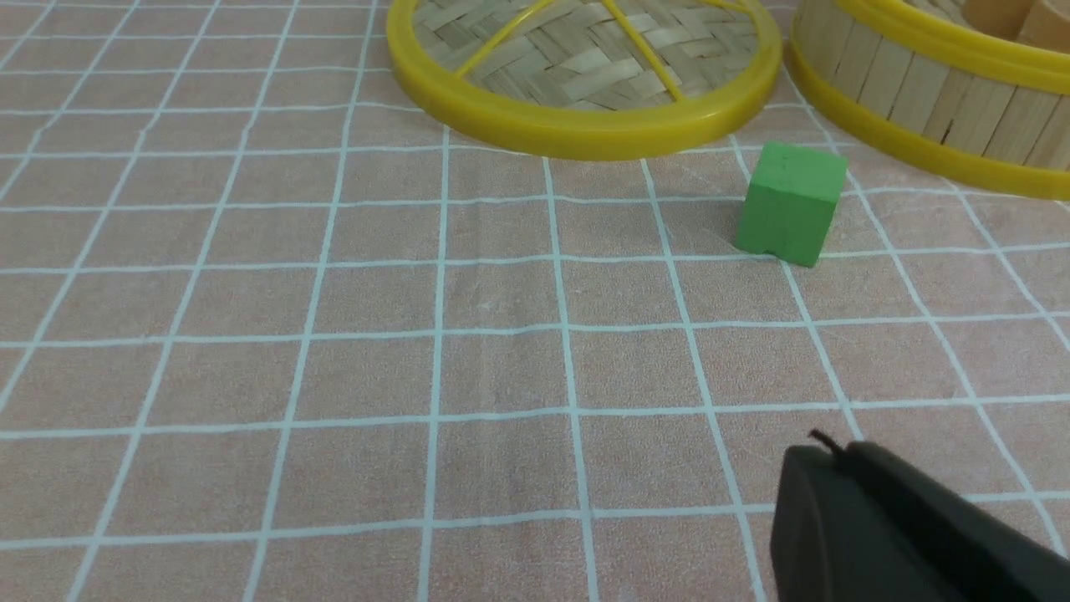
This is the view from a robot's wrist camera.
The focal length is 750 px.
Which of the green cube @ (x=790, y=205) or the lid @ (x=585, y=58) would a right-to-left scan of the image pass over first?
the green cube
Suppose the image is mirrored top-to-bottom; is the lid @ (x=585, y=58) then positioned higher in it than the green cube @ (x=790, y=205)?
no
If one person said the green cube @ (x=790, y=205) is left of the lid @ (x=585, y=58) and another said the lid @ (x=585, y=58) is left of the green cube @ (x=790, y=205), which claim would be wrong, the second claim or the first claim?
the first claim
